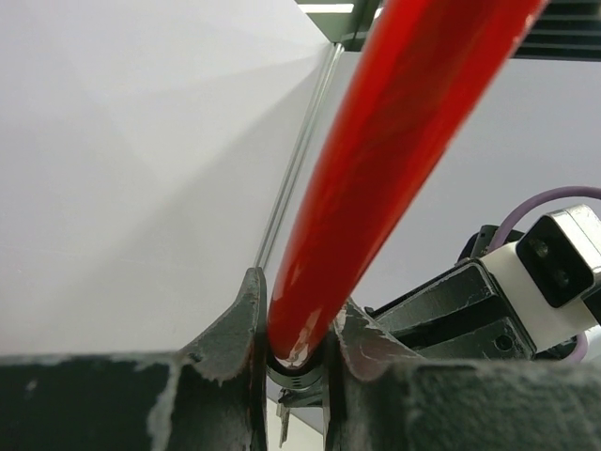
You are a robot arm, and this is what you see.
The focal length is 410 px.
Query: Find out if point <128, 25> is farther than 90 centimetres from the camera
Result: No.
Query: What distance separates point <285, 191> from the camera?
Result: 114.9 centimetres.
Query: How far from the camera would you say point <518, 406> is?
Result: 3.2 centimetres.
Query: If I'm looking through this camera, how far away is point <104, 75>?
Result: 69.0 centimetres.
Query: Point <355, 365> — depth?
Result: 6.8 centimetres.
